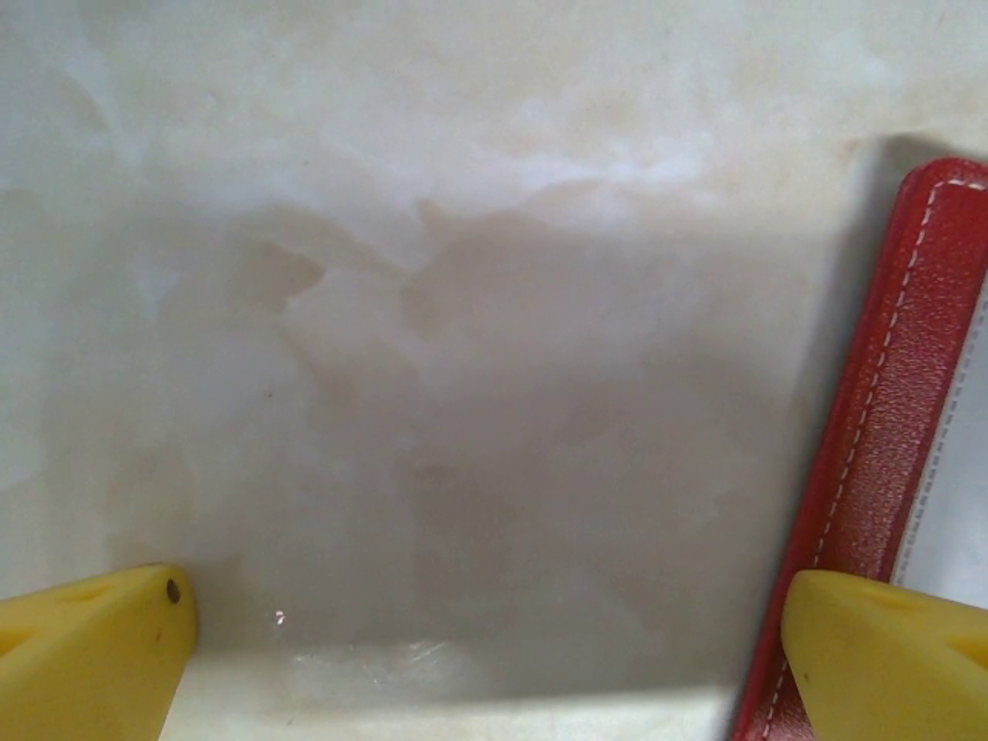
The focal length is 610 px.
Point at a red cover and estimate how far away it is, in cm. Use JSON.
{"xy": [928, 281], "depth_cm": 8.4}
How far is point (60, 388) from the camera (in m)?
0.089
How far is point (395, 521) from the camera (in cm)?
9.4
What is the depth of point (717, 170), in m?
0.089
